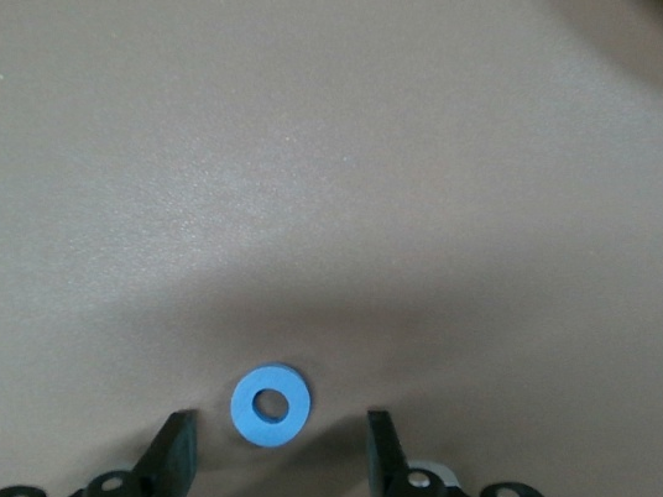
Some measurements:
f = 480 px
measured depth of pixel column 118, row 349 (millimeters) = 151
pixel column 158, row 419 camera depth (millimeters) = 152
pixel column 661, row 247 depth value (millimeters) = 175
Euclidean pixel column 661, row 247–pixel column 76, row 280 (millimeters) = 202
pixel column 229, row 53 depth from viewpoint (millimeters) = 160
